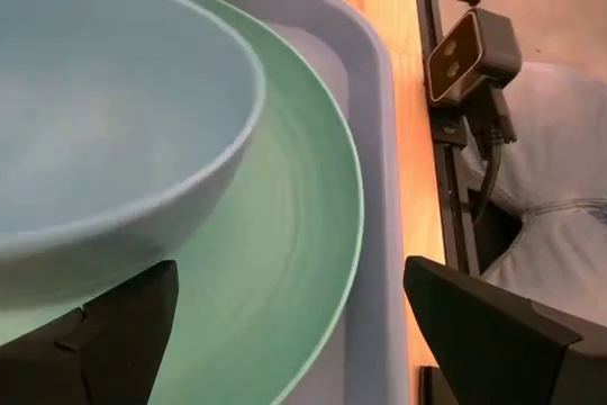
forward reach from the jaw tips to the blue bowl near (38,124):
7.6 centimeters
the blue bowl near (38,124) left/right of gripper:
Left
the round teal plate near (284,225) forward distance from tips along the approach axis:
6.9 centimeters
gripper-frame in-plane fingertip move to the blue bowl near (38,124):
Left: 11.2 centimeters and up: 3.4 centimeters
